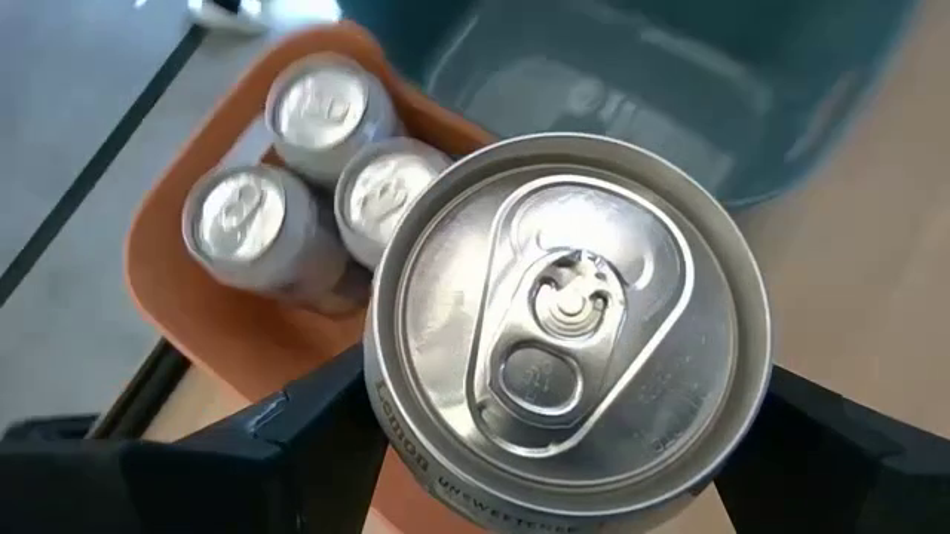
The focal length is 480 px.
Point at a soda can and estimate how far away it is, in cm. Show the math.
Pixel: (261, 239)
Edge pixels: (263, 294), (297, 178)
Size in pixels = √((297 - 263)² + (294 - 178)²) = 121 px
Actual size ≈ 6.2 cm
Depth = focal length · actual size / size in pixels = 480 · 6.2 / 121 = 24.6 cm
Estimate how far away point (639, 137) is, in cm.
34.7
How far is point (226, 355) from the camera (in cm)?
24.4
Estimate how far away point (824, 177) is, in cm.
32.3
